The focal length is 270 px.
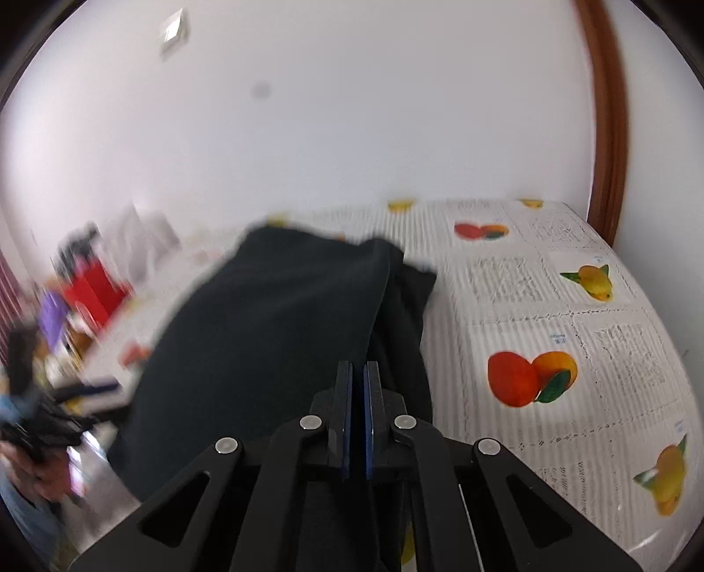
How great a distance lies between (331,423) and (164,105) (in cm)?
63.9

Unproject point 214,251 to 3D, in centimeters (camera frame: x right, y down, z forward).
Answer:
(-24.9, -8.1, 42.9)

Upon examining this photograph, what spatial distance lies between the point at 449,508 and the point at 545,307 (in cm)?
25.1

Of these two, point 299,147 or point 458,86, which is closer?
point 458,86

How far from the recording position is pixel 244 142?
1.390 feet

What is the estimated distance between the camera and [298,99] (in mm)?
367

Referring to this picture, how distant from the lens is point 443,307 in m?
0.26

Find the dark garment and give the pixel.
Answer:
(273, 343)

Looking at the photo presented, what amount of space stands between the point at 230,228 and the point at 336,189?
0.23 m

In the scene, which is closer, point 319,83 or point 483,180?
point 319,83

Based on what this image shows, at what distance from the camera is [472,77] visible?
299 mm

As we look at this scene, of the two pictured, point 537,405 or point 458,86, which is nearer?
point 537,405

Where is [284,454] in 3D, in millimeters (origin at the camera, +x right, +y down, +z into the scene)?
(-18, 41, 60)

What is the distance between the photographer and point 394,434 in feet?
0.24

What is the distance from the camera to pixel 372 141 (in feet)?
1.33

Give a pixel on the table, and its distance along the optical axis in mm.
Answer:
(550, 308), 220 mm

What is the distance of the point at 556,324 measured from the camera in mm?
204

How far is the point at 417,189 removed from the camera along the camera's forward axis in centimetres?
44.8

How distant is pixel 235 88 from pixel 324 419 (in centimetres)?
53.9
